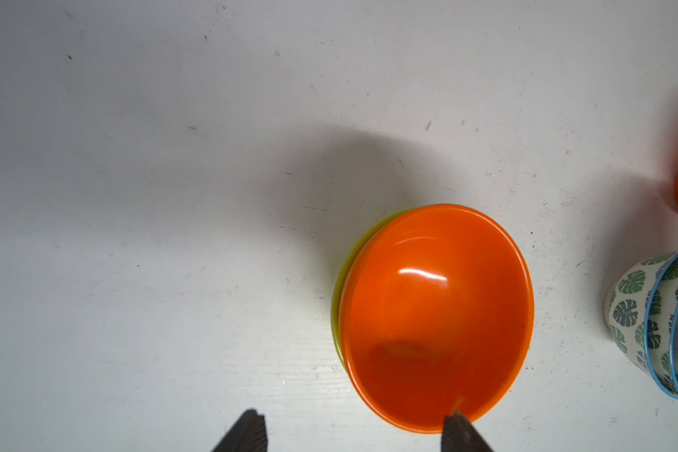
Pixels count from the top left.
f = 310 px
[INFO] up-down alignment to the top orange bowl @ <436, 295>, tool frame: 1 inch down
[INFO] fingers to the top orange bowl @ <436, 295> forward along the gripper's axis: 4 inches
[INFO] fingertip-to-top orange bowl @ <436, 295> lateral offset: 2 inches right
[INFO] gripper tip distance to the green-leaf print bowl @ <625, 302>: 11 inches
